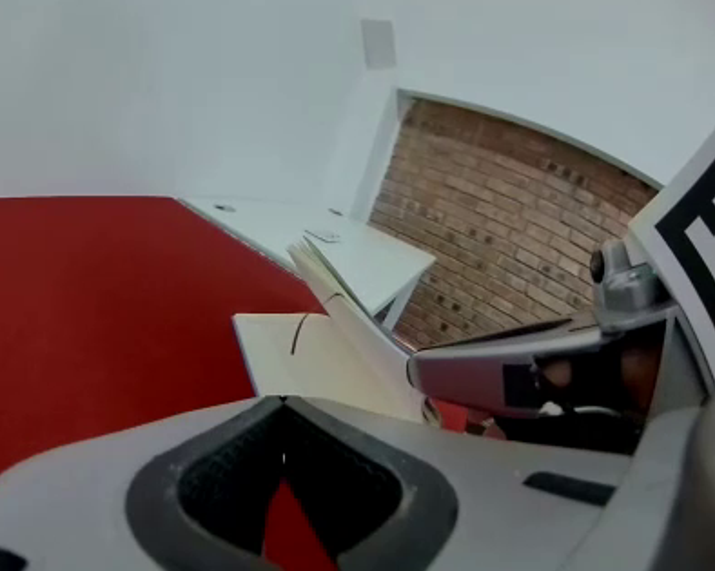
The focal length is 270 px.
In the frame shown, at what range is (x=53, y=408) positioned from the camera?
10.9cm

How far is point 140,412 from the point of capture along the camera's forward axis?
0.15 metres

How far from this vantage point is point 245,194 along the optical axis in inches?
32.81

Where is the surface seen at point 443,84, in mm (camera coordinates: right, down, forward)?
(428, -865, 1061)

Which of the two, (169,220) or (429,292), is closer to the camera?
(169,220)

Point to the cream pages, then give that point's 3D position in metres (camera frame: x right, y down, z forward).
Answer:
[325,356], at (-0.034, 0.082, 0.312)

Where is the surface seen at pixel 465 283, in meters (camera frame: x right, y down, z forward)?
(0.525, -0.005, 1.358)

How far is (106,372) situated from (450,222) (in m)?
1.39

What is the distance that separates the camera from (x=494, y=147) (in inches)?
46.45

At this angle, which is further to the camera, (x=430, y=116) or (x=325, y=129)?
(x=430, y=116)

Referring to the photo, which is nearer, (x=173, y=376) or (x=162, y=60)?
(x=173, y=376)

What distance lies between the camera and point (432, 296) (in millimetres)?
1433

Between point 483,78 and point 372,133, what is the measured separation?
1.784ft

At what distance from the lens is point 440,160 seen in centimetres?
128.8

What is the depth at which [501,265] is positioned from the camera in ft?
4.19

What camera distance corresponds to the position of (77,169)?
345 mm

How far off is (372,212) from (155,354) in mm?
1376

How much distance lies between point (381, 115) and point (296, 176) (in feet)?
1.67
